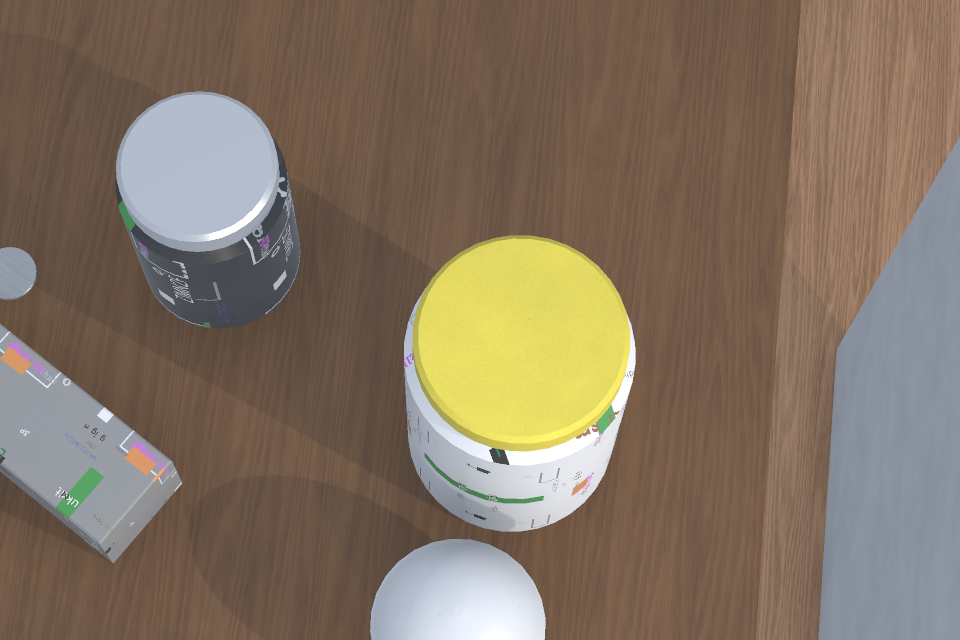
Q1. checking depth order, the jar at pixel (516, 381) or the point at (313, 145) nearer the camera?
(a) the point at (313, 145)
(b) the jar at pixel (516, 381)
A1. b

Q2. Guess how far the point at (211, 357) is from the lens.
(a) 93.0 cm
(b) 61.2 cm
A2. a

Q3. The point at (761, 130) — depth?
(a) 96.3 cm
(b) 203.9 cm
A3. a

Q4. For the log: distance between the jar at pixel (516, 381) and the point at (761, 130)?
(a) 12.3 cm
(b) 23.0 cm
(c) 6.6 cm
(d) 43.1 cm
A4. b

